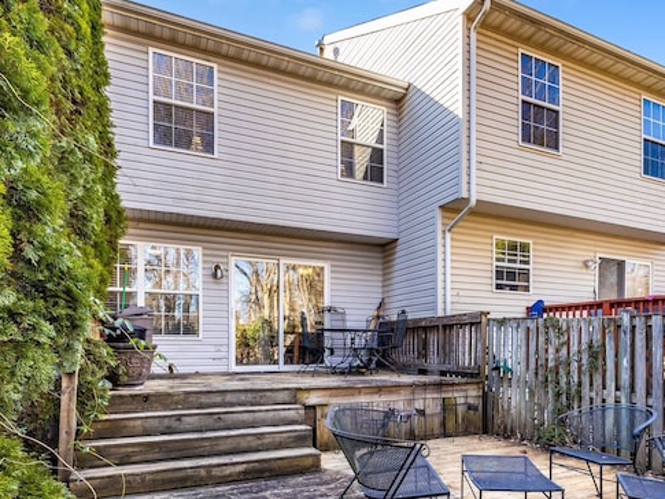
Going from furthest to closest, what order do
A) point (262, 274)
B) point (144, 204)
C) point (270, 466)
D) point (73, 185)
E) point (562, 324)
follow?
1. point (262, 274)
2. point (144, 204)
3. point (562, 324)
4. point (270, 466)
5. point (73, 185)

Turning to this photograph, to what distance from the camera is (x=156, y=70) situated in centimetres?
689

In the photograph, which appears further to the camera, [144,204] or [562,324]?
[144,204]

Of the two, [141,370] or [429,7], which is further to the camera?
[429,7]

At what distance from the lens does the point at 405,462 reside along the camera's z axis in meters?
2.36

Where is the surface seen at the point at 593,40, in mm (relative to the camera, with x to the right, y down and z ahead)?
(4336, -3477, 7476)

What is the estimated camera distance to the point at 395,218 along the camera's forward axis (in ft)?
27.3

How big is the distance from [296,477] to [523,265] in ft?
19.6

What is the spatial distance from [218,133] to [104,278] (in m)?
3.48

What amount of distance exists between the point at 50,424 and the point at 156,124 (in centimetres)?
470

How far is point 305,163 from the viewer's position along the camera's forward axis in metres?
7.71

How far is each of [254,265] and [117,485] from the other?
4.77m

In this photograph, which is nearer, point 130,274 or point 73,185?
point 73,185

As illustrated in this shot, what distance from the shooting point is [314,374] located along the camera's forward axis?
261 inches

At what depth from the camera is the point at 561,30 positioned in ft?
23.7

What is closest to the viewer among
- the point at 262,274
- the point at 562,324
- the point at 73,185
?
the point at 73,185

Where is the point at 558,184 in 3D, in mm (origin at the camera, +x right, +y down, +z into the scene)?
(3812, -1097, 7585)

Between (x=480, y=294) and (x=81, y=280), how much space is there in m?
6.44

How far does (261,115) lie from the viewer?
749 centimetres

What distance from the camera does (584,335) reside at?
4.58m

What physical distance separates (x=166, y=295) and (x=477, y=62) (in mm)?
6037

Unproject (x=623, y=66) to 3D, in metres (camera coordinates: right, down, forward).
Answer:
(5.16, -3.25, 7.94)

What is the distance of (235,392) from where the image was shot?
4481 mm
